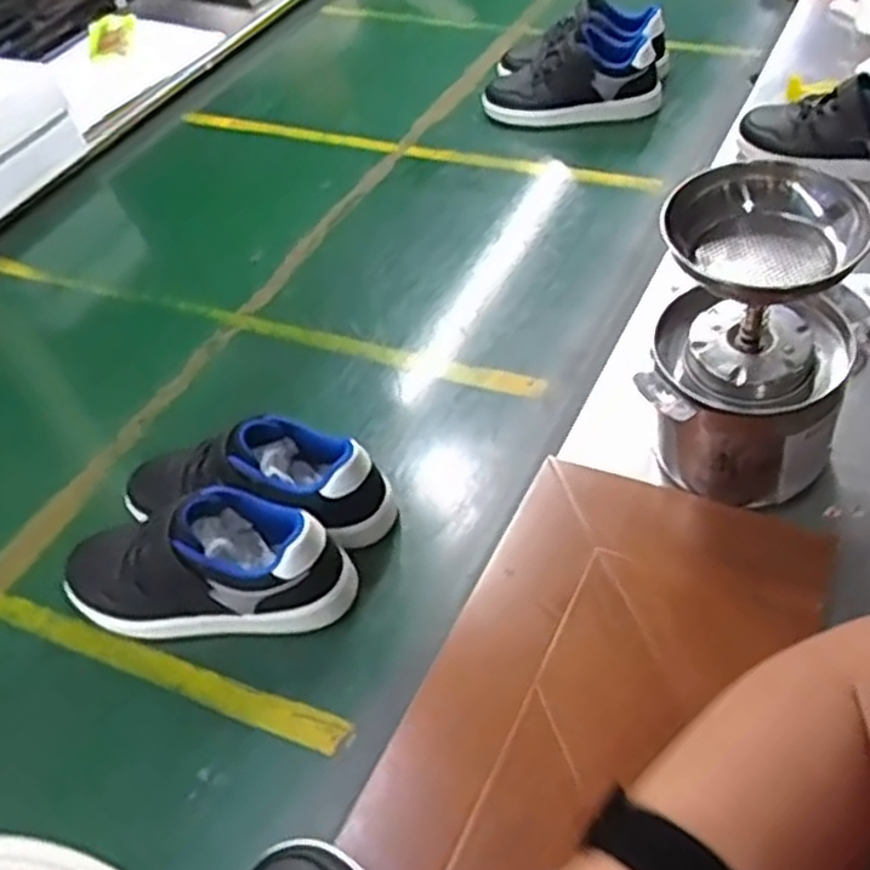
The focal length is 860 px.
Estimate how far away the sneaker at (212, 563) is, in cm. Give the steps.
Edge pixels: (63, 582), (356, 568)
Actual size parallel to the image plane ~ 21.9 cm
Size in the image = sqrt((356 - 63)**2 + (582 - 568)**2) = 293 px
Distance from the camera = focal length * actual size / size in the image = 860 * 21.9 / 293 = 64.3 cm
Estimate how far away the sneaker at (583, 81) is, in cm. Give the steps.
Edge pixels: (482, 96), (661, 79)
Actual size parallel to the image plane ~ 23.9 cm
Size in the image = sqrt((661 - 482)**2 + (96 - 79)**2) = 180 px
Distance from the camera = focal length * actual size / size in the image = 860 * 23.9 / 180 = 114.2 cm
